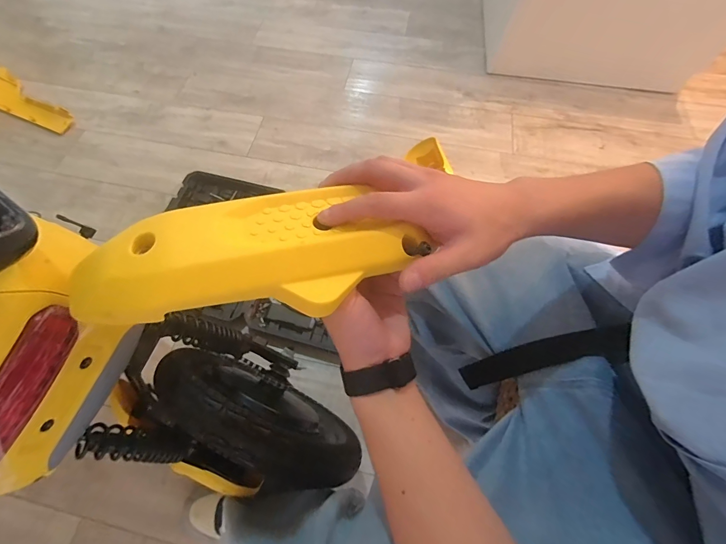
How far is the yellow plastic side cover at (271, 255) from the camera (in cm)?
28.1
